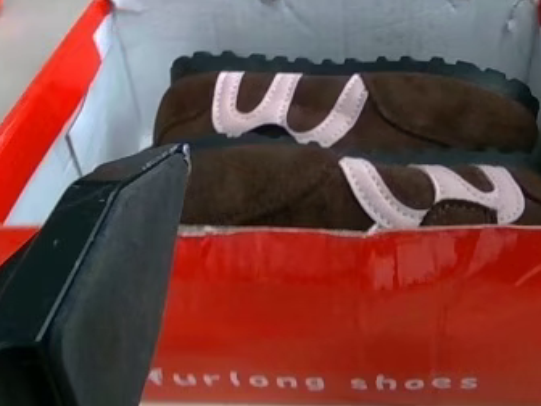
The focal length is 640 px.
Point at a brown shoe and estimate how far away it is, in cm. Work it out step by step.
Pixel: (359, 111)
Endpoints: (158, 109), (532, 113)
Span in the image = √((532 - 158)² + (113 - 109)²) = 374 px
Physical span ≈ 15.2 cm
Depth = focal length × physical span / span in the image = 640 × 15.2 / 374 = 26.0 cm
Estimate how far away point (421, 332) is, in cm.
17.9
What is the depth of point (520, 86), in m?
0.276
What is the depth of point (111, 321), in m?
0.070
